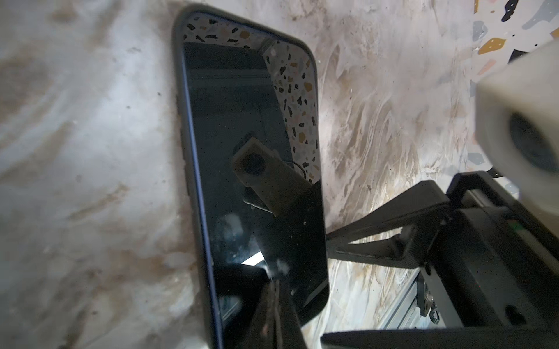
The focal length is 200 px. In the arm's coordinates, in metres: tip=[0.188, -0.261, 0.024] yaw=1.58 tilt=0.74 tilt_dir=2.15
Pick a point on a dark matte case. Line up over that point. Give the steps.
Dark matte case: pixel (181, 99)
Going straight down, the gripper lands at: (257, 282)
Error right in the picture ~ -0.033 m
Error up in the picture ~ 0.084 m
Picture right, in the arm's axes = (cos(yaw), sin(yaw)) = (cos(1.58), sin(1.58)) = (-0.009, 1.000)
Picture up, in the arm's axes = (-sin(yaw), cos(yaw)) = (-1.000, -0.009)
Move = error right * picture right + error up * picture up = -0.033 * (-0.009, 1.000) + 0.084 * (-1.000, -0.009) = (-0.084, -0.034) m
New position = tip + move = (0.188, -0.261) + (-0.084, -0.034) = (0.104, -0.295) m
Distance to move = sqrt((-0.084)**2 + (-0.034)**2) = 0.091 m
Lined up before the move (within 0.02 m)? 0.091 >= 0.02, so no
